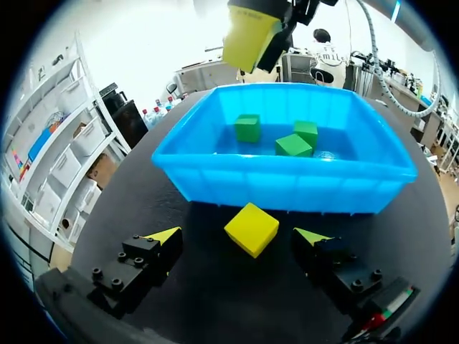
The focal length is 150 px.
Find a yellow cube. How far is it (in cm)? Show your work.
Location: (252, 228)
Endpoints: (238, 245), (265, 212)
Size in the image = sqrt((265 - 238)**2 + (245 - 212)**2) = 43 px
True size ~ 3.2 cm
Depth = focal length * true size / size in the image = 150 * 3.2 / 43 = 11.2 cm
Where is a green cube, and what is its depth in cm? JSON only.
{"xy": [290, 146], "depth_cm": 14.6}
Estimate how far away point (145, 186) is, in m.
0.198
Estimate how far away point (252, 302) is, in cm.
9.0
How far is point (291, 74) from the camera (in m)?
1.814
